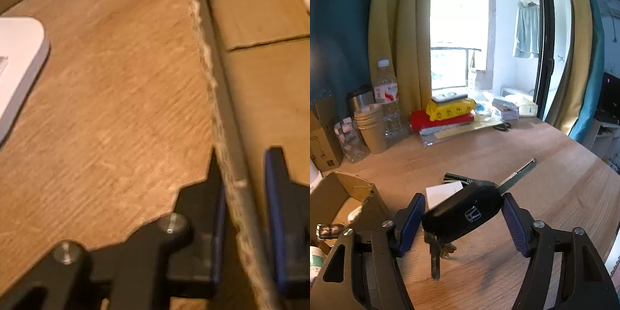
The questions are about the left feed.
> What is the distance between the camera and the surface at x=150, y=129 in centimeters?
16.1
> Please tell me the depth of the surface at x=289, y=146 as seen from the camera. (Unit: centimeters)
14.0
> Looking at this photo, what's the depth of the surface at x=22, y=54 in centimeters?
18.7
> delta depth the surface at x=71, y=66 vs the surface at x=203, y=296 in centimeters?
11.4
> How much distance separates the camera from the surface at x=140, y=175 in centimeters?
15.0
> does the camera sit more than 20cm from the surface at x=302, y=164
Yes or no?
No
> What's the distance between the surface at x=150, y=129 and the surface at x=302, y=164 in centimeters?
7.0
